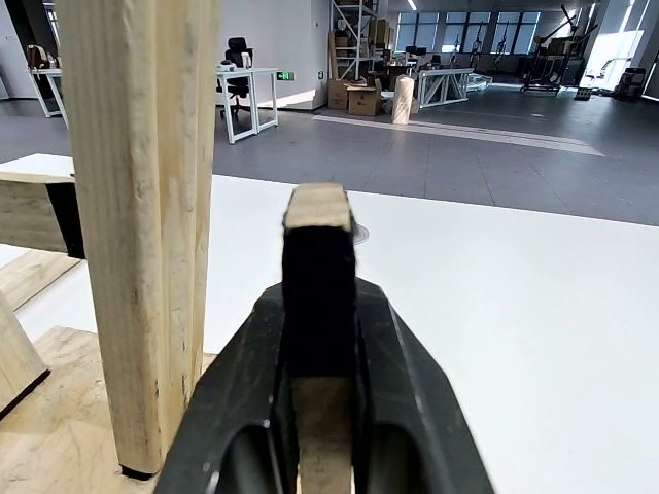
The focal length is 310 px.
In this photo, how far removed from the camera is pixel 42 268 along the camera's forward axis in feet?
0.899

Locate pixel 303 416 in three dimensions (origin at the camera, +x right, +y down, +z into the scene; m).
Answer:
(-0.005, 0.033, 0.068)

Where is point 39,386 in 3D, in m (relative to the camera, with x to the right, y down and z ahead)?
(-0.155, 0.065, 0.167)

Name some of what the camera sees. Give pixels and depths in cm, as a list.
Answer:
- short crossbar [317, 297]: 6.0 cm

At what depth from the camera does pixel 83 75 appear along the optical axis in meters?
0.060

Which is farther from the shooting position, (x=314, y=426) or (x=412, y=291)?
(x=412, y=291)

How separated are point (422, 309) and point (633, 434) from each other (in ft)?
0.464

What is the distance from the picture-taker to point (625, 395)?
195 millimetres

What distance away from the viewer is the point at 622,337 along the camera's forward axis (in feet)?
0.772

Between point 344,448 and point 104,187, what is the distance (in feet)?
0.265

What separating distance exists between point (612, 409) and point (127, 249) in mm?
265

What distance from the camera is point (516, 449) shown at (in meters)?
0.169

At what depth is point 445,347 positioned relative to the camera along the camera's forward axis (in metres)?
0.228

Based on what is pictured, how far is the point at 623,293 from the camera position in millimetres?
276

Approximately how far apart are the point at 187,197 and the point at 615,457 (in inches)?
9.47

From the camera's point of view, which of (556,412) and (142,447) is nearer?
(142,447)

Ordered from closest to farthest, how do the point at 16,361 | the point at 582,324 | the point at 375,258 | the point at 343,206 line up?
the point at 343,206
the point at 16,361
the point at 582,324
the point at 375,258

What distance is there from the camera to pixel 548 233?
36.4 centimetres
